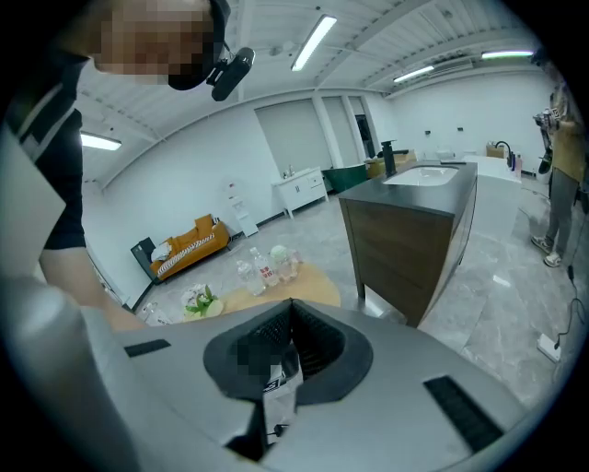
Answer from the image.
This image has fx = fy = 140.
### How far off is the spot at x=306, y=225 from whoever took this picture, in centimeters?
Approx. 232.9 cm.

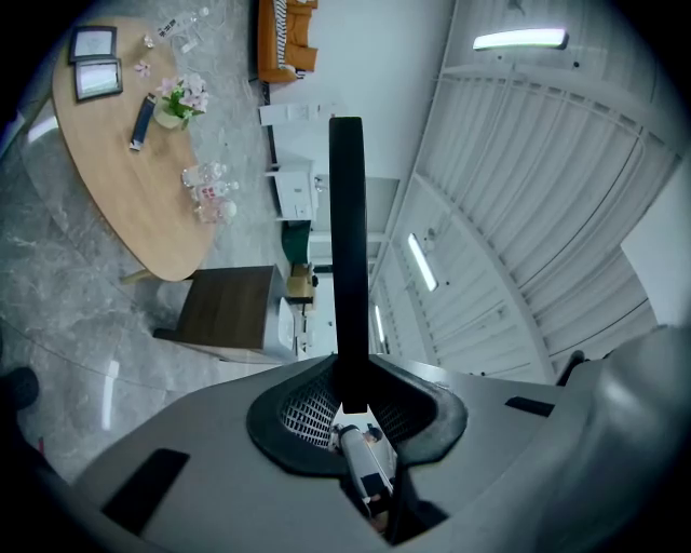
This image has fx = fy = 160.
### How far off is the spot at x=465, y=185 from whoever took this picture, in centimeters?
Approx. 179.3 cm.

